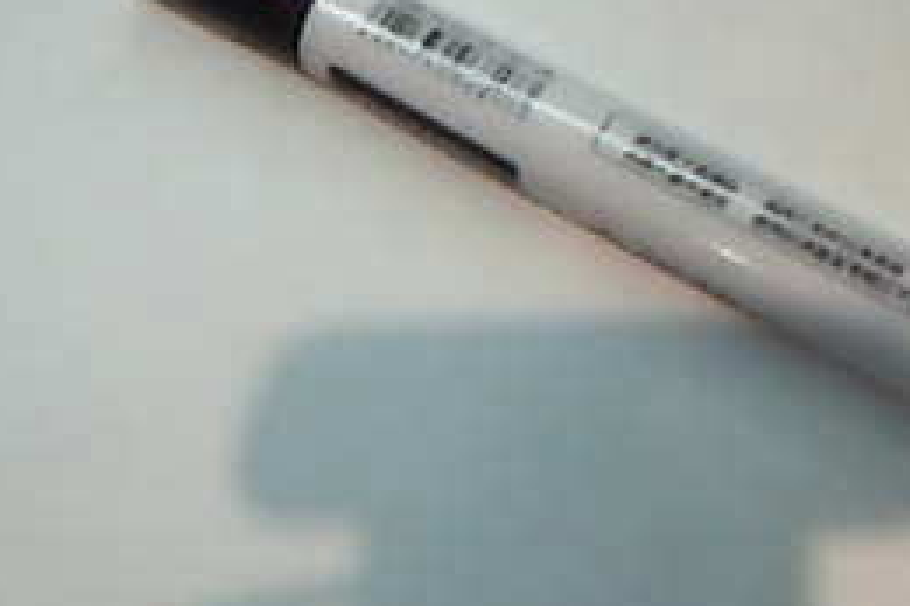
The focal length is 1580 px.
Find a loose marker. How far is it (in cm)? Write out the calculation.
Location: (652, 183)
Edge pixels: (624, 249), (681, 136)
Apparent size = √((681 - 624)² + (249 - 136)²) = 127 px
True size ≈ 1.4 cm
Depth = focal length × true size / apparent size = 1580 × 1.4 / 127 = 17.4 cm
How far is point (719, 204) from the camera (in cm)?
17.8
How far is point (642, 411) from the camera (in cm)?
19.3
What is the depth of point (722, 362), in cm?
19.1
